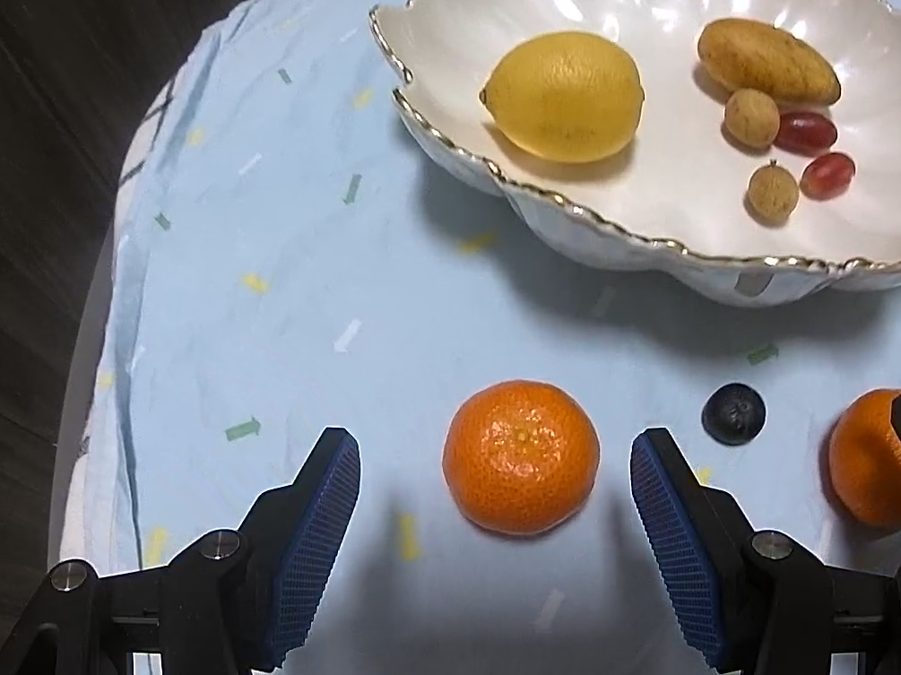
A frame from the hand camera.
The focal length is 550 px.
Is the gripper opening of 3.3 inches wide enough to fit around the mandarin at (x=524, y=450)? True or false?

true

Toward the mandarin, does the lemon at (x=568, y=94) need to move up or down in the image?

down

